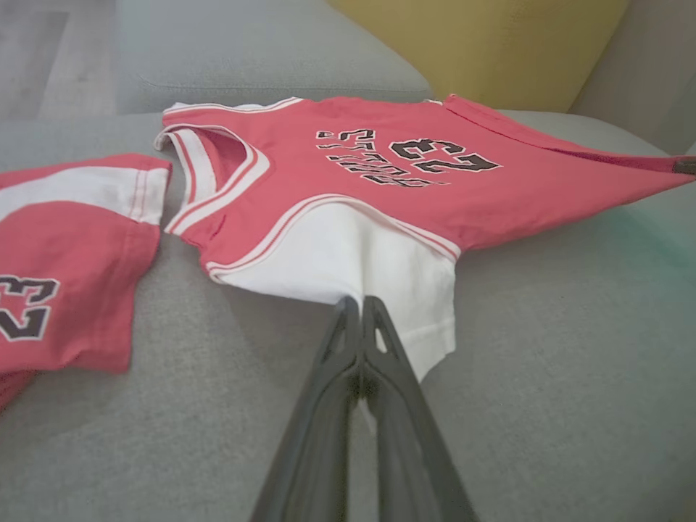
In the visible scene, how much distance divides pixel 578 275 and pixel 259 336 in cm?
25.4

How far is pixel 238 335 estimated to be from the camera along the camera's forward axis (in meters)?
0.197

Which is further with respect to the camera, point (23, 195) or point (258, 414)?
point (23, 195)

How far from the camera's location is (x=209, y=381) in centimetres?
17.7

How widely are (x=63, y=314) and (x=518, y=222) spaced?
0.912 ft

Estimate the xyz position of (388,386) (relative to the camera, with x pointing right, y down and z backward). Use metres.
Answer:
(0.009, 0.026, -0.073)

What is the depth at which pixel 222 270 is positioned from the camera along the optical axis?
6.98 inches

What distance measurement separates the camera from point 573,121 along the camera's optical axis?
0.626 metres

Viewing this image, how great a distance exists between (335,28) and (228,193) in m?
0.736

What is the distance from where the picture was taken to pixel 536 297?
25.6 centimetres

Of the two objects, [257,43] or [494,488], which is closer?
[494,488]

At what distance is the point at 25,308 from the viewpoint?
0.155 meters

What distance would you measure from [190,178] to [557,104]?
814 mm

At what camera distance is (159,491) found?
0.145m

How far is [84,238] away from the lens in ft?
0.626

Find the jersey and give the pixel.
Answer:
[359,159]

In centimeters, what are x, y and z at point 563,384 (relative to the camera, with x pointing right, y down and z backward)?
(13.8, 7.9, -21.6)

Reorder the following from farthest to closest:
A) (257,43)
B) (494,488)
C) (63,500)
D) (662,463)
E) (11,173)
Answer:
(257,43)
(11,173)
(662,463)
(494,488)
(63,500)
